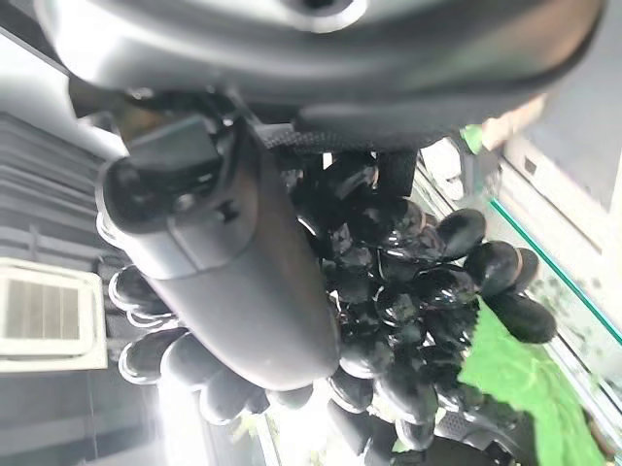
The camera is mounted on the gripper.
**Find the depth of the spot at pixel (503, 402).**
approx. 0.161 meters

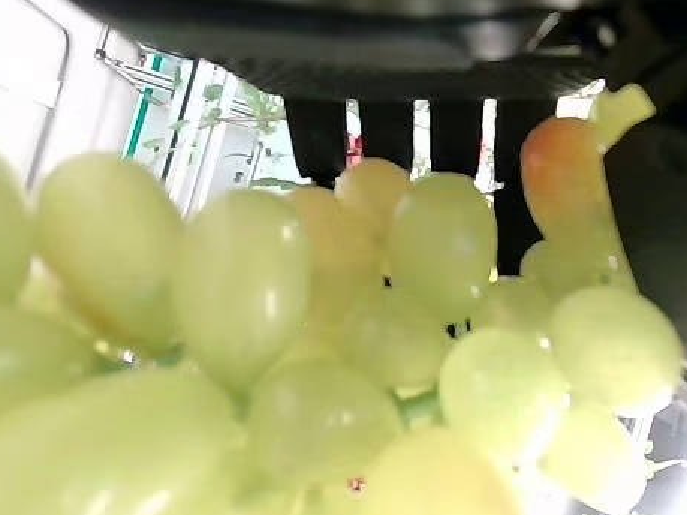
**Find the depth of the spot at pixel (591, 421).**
approx. 0.083 meters

